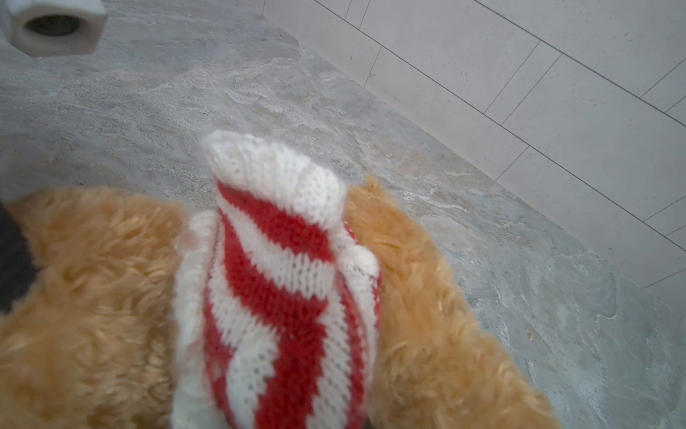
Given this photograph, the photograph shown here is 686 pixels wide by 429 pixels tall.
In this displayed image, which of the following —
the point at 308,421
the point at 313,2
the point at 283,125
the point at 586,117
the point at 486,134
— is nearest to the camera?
the point at 308,421

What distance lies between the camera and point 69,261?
0.259 feet

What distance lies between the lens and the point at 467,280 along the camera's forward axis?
0.345m

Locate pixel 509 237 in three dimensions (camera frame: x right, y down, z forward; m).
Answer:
(0.253, 0.034, 0.449)

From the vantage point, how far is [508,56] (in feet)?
1.665

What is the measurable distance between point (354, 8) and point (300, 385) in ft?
2.205

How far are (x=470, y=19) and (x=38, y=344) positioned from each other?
63.2cm

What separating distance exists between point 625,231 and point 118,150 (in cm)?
76.0

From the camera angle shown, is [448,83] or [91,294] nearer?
[91,294]

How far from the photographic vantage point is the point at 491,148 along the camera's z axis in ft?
1.880

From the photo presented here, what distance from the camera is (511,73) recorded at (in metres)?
0.516

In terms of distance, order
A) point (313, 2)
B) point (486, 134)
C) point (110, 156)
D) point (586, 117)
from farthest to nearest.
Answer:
point (313, 2) > point (486, 134) > point (586, 117) > point (110, 156)

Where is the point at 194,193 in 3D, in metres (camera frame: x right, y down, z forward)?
(-0.145, -0.018, 0.261)

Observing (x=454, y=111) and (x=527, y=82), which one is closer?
(x=527, y=82)

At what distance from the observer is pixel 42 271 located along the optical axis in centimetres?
7.6

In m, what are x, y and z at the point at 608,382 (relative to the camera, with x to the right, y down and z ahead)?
(0.300, 0.179, 0.334)

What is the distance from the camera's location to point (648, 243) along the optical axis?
51.8 centimetres

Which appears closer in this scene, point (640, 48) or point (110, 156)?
point (110, 156)

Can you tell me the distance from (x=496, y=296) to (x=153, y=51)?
0.547 metres

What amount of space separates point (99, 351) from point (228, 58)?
19.34 inches

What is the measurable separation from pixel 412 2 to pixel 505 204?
1.248ft

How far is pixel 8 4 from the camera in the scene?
9.5cm

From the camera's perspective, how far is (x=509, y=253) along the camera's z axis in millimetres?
419
